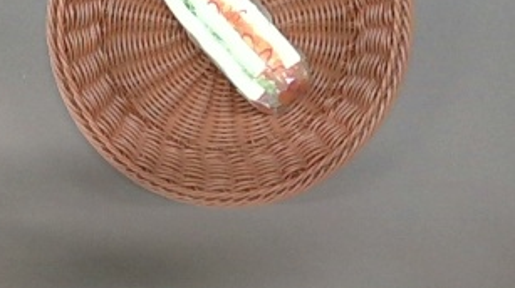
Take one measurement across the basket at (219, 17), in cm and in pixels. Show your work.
Physical span ≈ 28.7 cm
Endpoints: (49, 17), (410, 17)
Apparent span = 410 - 49 = 361 px
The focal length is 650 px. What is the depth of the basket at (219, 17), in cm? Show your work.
Depth = focal length · physical span / apparent span = 650 · 28.7 / 361 = 51.7 cm
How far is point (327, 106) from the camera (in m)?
0.573
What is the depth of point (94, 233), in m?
0.637
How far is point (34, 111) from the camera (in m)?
0.600
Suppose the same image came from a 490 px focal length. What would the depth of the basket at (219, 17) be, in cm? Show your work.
Depth = focal length · physical span / apparent span = 490 · 28.7 / 361 = 39.0 cm
